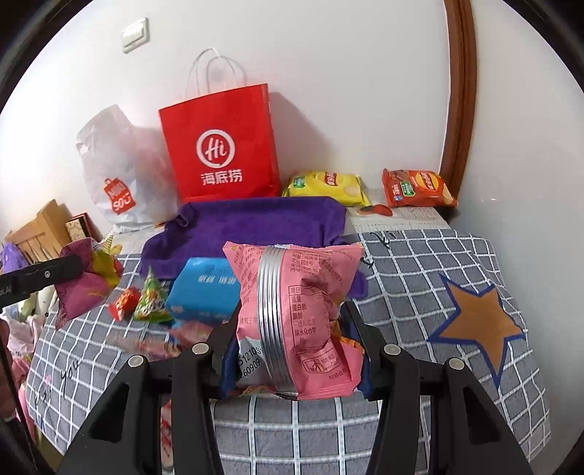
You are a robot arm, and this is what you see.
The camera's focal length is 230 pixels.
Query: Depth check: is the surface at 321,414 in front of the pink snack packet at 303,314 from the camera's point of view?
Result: No.
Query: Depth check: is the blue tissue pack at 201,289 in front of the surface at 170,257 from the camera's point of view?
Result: Yes.
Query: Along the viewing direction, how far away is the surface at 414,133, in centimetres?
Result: Maybe 46 centimetres.
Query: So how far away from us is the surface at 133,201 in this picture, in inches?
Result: 16 inches or so.
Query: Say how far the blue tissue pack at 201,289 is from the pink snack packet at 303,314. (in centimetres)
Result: It comes to 20 centimetres.
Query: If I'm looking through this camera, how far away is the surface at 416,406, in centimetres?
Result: Looks like 5 centimetres.
